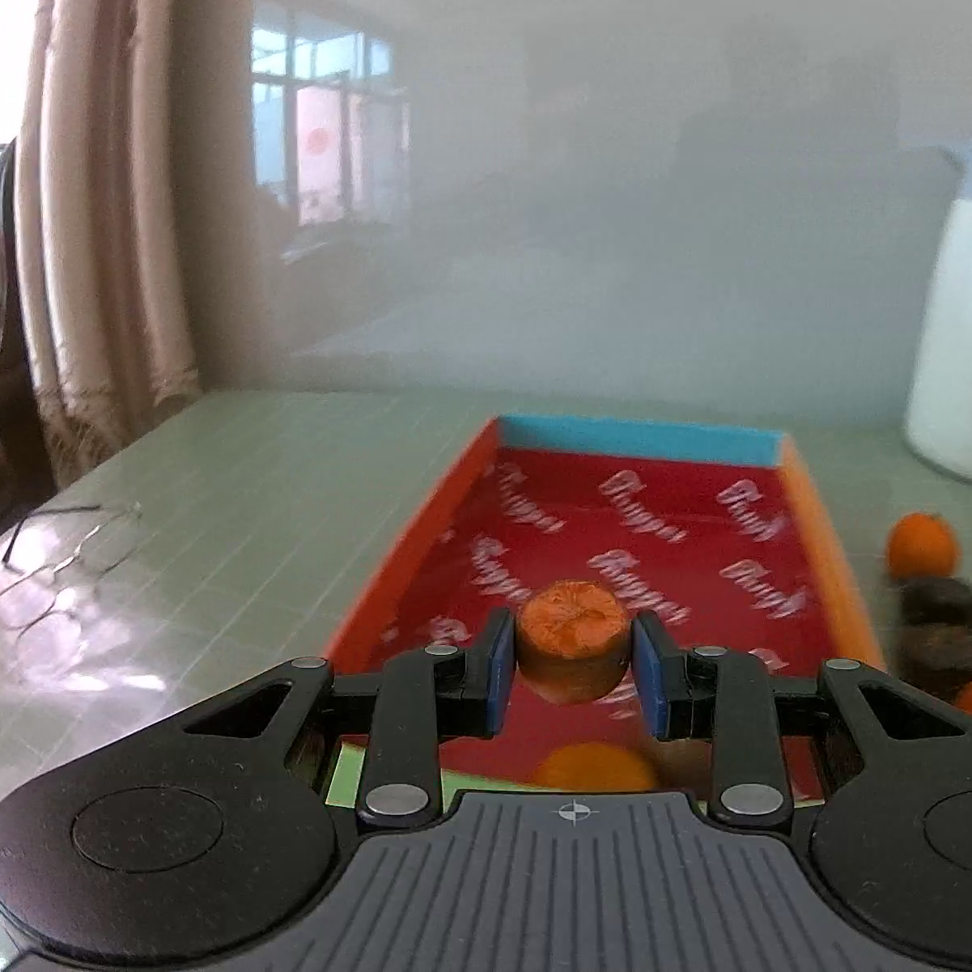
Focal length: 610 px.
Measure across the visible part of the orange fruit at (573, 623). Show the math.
True size ≈ 3.0 cm
Edge pixels: (573, 580), (573, 704)
Apparent size = 704 - 580 = 124 px
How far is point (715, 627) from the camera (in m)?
0.265
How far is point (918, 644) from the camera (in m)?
0.218
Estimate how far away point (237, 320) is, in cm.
58.4
